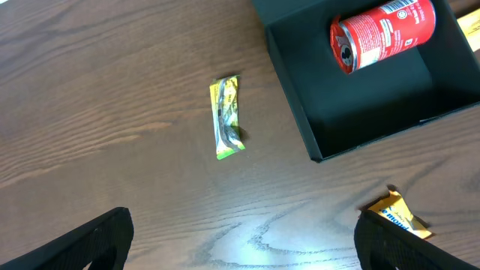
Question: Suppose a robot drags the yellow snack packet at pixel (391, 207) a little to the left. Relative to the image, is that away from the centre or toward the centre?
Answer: Toward the centre.

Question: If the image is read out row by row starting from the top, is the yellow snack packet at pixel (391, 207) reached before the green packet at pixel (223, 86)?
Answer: No.

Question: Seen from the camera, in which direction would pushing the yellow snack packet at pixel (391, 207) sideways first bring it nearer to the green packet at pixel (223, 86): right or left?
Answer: Left.

